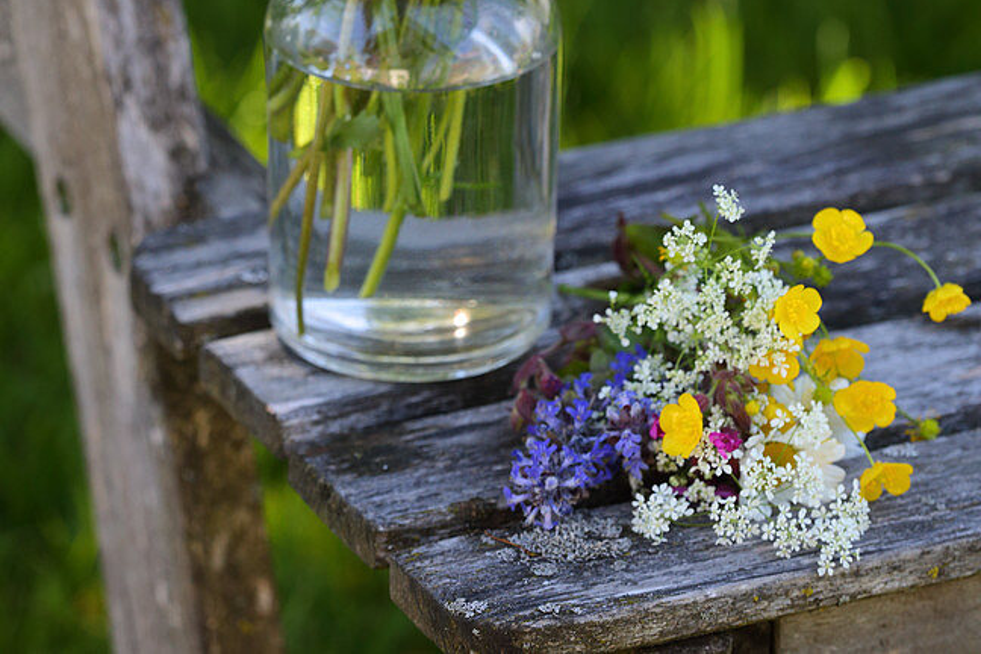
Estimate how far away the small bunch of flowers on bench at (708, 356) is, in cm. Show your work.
Endpoints: (512, 405), (911, 475)
Real size ≈ 12.0 cm
Size in the image = √((911 - 512)² + (475 - 405)²) = 405 px
Focal length ≈ 6530 px
Distance from the camera = focal length · real size / size in the image = 6530 · 12.0 / 405 = 193.5 cm
